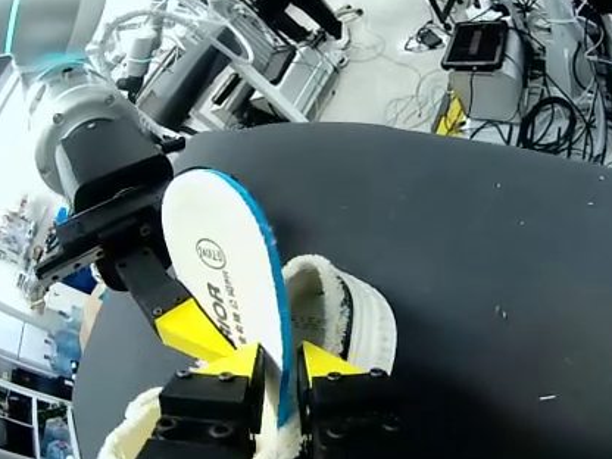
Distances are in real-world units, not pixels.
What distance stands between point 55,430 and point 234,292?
3487 mm

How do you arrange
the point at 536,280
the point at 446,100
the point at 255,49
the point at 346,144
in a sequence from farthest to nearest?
the point at 255,49, the point at 446,100, the point at 346,144, the point at 536,280

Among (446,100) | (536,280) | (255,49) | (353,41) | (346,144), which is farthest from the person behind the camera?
(353,41)

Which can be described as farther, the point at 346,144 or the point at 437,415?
the point at 346,144

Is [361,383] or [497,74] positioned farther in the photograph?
[497,74]

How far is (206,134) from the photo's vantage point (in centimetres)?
50.1

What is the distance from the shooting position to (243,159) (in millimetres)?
366

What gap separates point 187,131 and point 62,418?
123.91 inches

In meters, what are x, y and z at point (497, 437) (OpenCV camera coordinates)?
(0.094, 0.098, 0.102)

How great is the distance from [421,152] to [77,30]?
0.280 meters

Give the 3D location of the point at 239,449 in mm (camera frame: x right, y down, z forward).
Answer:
(-15, 53, 60)

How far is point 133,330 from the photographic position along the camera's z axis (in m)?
0.381

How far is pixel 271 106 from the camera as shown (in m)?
1.602

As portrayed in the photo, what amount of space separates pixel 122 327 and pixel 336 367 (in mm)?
449

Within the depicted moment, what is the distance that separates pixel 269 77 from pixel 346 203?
5.152ft

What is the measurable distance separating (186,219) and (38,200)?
15.193 feet

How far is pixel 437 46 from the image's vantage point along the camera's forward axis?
4.425 ft

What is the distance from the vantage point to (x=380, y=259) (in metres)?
0.192

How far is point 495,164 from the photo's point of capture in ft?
0.542

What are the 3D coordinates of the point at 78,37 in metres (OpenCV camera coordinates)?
(-0.176, -0.155, 0.161)

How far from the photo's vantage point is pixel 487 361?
12.5 centimetres

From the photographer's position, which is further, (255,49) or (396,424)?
(255,49)

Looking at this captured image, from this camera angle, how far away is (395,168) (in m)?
0.215
